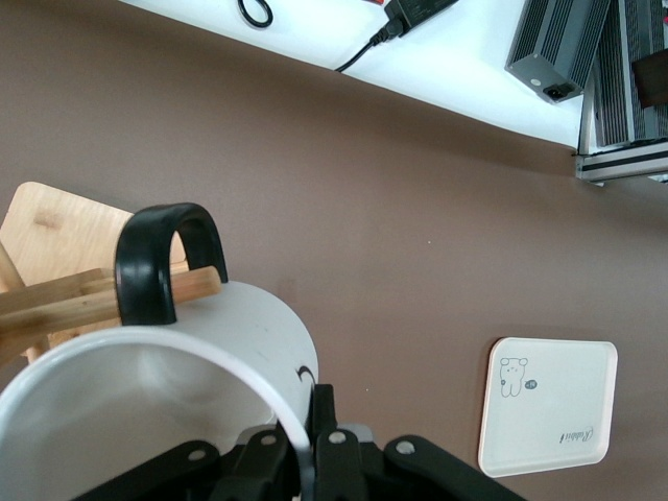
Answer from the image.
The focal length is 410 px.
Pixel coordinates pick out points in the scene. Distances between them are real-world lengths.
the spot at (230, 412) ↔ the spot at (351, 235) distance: 34.9 cm.
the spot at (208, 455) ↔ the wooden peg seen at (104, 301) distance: 6.9 cm.
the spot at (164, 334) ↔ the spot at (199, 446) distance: 3.3 cm.
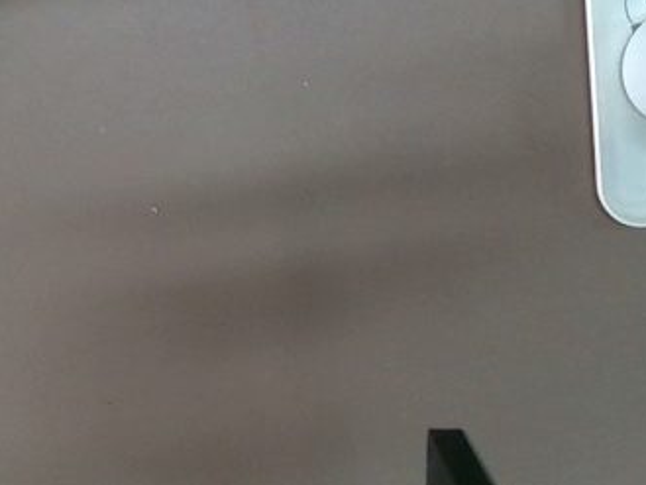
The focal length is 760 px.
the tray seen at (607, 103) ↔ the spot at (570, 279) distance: 13.7 cm.
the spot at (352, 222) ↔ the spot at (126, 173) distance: 17.4 cm.
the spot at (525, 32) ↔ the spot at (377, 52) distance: 10.7 cm.
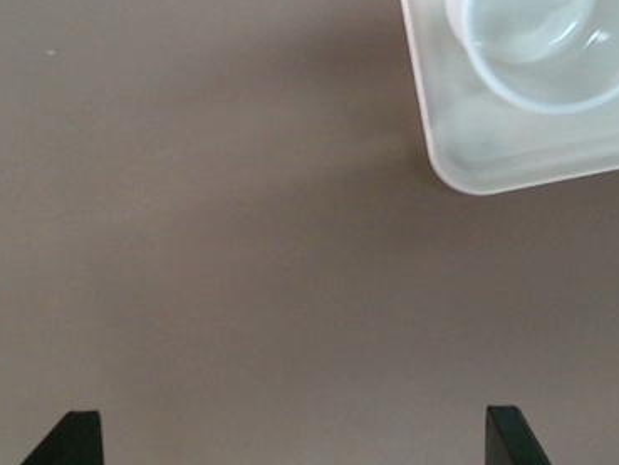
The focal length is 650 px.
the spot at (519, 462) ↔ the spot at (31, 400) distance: 44.2 cm.
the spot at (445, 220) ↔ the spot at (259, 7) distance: 17.4 cm.
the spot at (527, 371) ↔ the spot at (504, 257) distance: 9.5 cm.
